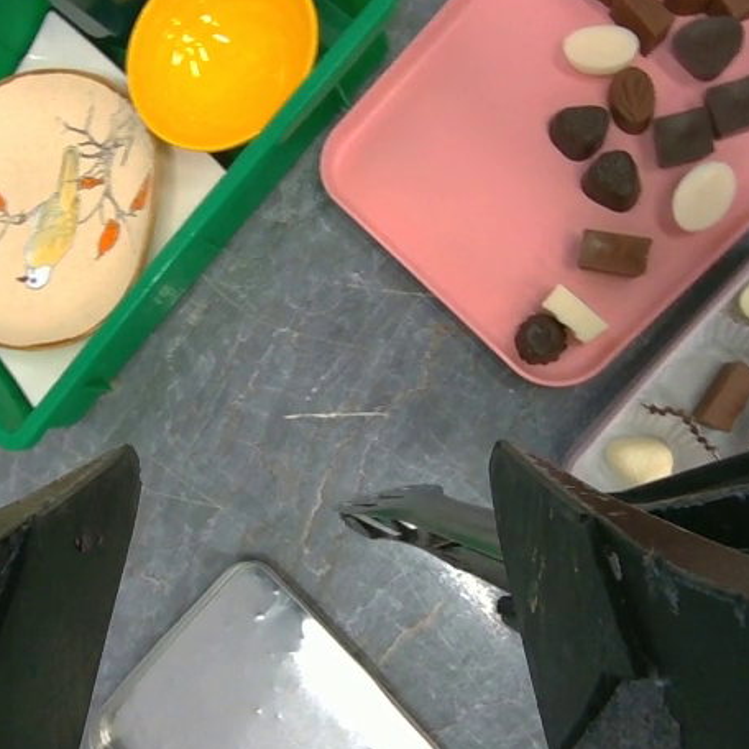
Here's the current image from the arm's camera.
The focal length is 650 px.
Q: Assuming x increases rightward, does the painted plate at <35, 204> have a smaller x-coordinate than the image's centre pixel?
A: Yes.
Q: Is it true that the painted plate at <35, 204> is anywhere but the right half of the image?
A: Yes.
